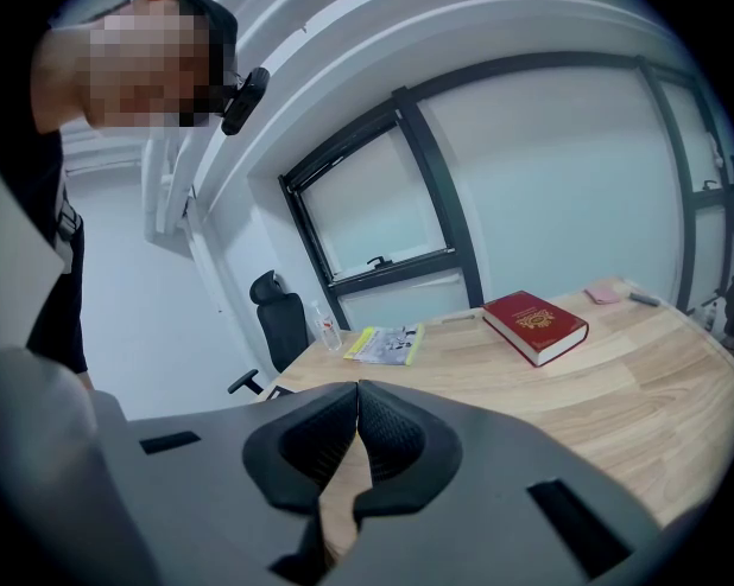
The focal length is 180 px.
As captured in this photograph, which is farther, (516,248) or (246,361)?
(246,361)

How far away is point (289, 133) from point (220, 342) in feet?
5.13

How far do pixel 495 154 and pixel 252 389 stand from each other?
2.01 meters

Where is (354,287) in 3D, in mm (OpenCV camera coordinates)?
(-85, -36, 1208)

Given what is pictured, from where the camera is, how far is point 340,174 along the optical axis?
0.97 meters

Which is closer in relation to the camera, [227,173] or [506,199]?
[506,199]

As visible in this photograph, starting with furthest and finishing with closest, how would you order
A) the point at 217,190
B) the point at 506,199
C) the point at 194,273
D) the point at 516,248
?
the point at 194,273 → the point at 217,190 → the point at 516,248 → the point at 506,199

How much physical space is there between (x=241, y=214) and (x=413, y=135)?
1.15 m

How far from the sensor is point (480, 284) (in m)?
0.82

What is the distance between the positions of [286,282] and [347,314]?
546mm

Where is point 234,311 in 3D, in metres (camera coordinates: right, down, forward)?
(-1.083, 0.154, 1.252)

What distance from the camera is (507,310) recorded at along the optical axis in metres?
0.46

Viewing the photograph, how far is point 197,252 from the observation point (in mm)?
1052

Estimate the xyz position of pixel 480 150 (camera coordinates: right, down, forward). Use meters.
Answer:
(0.565, -0.700, 0.656)

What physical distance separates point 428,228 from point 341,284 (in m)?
0.67

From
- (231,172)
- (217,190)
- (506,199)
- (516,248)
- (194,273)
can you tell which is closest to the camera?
(506,199)

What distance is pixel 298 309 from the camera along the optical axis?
937 mm

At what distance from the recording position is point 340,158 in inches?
35.08

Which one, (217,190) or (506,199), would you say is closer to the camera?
(506,199)

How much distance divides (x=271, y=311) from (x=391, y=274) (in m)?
0.81

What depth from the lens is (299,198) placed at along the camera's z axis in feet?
3.66

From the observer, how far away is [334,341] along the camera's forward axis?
743mm

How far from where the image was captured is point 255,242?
1035mm
